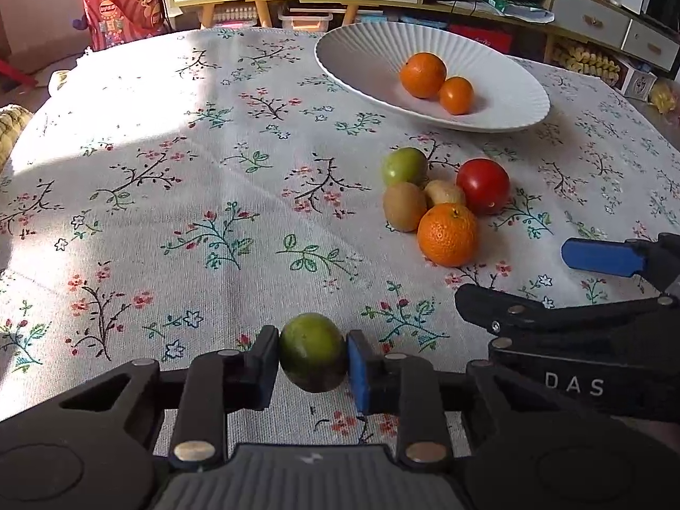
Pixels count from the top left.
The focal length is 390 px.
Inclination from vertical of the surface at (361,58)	64°
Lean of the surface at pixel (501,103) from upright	64°
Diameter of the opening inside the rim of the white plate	0.19 m
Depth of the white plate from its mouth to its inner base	0.04 m
